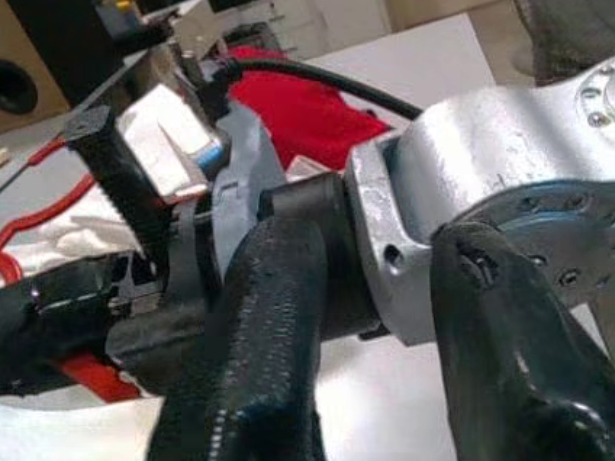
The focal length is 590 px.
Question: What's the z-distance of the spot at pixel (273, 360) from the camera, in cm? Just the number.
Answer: 6.3

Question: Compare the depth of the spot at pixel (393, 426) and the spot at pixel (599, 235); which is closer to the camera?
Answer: spot at pixel (599, 235)

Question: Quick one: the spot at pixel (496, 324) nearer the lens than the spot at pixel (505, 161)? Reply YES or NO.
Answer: YES

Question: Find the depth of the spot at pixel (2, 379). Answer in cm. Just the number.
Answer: 19.8

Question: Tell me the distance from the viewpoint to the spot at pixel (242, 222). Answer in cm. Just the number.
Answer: 15.7

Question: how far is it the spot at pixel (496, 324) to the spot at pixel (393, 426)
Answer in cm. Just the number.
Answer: 26.3

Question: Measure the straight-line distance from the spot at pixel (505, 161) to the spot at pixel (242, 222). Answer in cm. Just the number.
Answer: 6.9

